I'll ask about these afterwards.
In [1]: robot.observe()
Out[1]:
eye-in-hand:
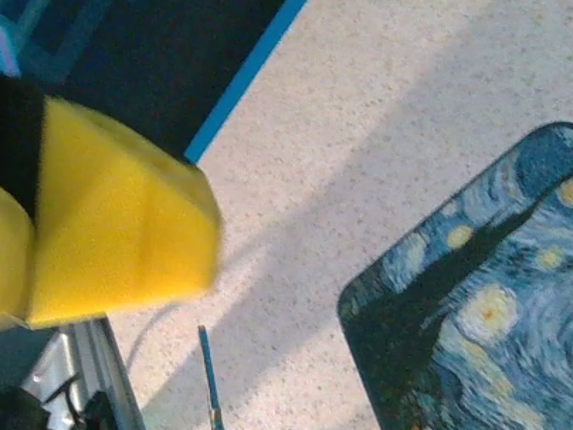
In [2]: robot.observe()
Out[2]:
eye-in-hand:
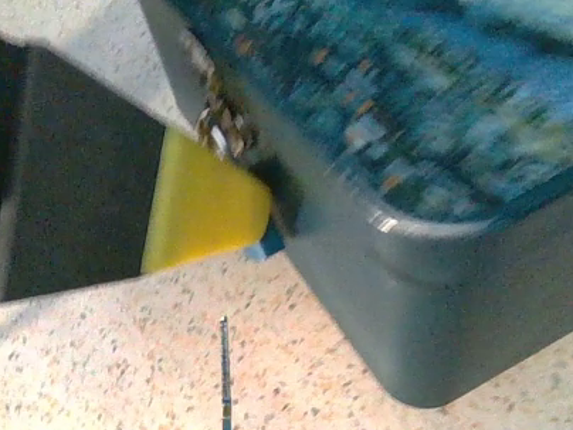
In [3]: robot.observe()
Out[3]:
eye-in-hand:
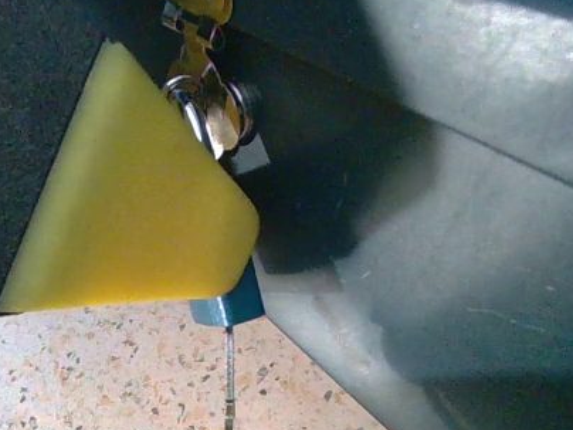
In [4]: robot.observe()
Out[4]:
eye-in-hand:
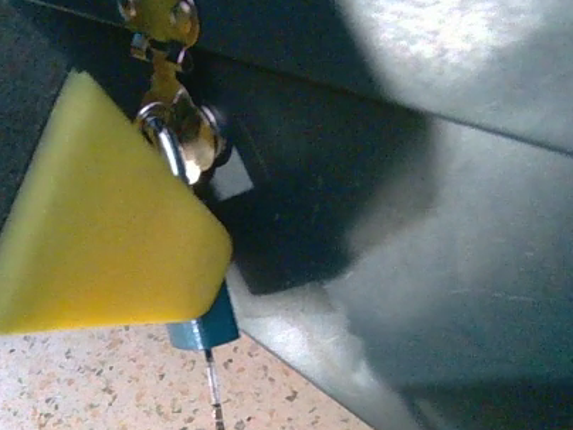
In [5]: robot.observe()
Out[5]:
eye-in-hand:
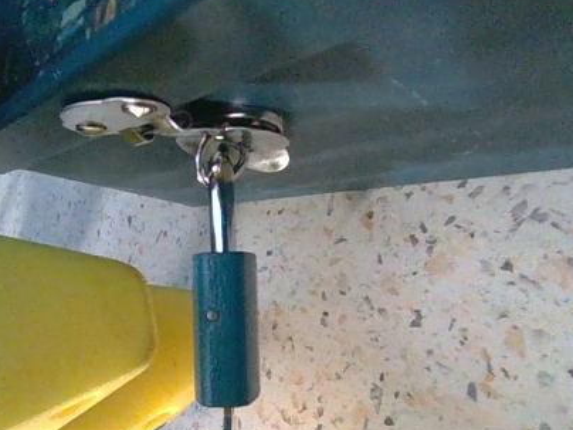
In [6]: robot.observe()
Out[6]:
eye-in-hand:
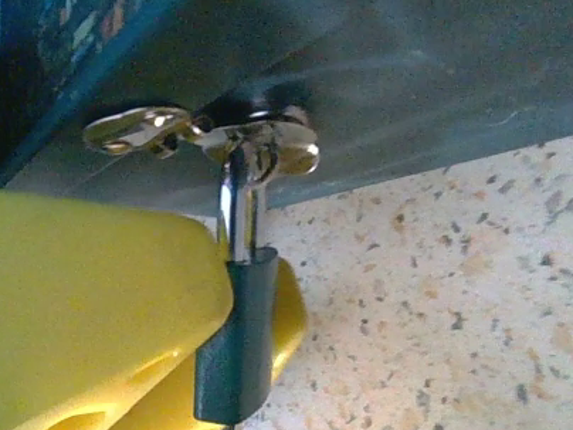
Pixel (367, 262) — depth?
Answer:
130 millimeters.
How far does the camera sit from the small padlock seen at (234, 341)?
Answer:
85 millimeters.
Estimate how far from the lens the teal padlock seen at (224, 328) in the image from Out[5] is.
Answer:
85 millimeters.
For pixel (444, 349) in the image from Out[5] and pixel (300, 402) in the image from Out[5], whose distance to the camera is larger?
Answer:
Pixel (300, 402) in the image from Out[5].
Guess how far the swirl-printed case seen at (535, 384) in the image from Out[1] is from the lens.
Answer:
192 millimeters.
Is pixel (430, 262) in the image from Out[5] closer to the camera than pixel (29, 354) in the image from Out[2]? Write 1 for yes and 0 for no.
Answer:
1
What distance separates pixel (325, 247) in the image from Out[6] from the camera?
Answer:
142 millimeters.
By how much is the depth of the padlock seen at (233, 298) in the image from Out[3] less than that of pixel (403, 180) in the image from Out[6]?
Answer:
31 millimeters.
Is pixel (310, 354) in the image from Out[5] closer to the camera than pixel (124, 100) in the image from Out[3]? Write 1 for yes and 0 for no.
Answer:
0
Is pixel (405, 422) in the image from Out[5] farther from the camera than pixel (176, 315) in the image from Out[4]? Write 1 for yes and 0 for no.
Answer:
1
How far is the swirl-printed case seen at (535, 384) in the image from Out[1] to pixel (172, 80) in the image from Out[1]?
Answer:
606 millimeters.
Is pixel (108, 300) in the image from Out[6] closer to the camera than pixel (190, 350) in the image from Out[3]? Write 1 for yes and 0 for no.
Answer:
1
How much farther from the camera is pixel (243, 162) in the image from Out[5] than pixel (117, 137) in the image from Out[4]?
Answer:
22 millimeters.
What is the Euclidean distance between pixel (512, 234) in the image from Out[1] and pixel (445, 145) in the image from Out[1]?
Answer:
171 millimeters.
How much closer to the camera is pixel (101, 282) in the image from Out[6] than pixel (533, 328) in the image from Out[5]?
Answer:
32 millimeters.
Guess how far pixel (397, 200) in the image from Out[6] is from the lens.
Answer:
125 millimeters.
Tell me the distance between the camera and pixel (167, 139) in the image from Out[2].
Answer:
123 millimeters.
